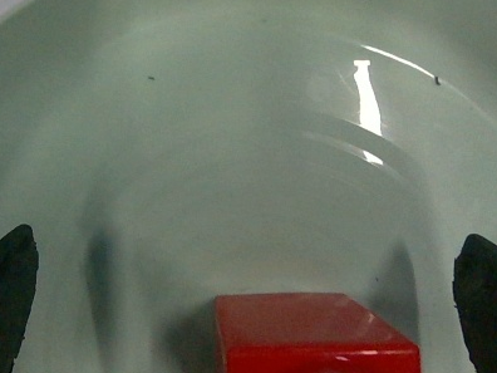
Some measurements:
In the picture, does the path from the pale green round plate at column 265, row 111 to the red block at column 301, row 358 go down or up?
down

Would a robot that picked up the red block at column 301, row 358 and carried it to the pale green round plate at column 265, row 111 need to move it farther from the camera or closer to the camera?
farther

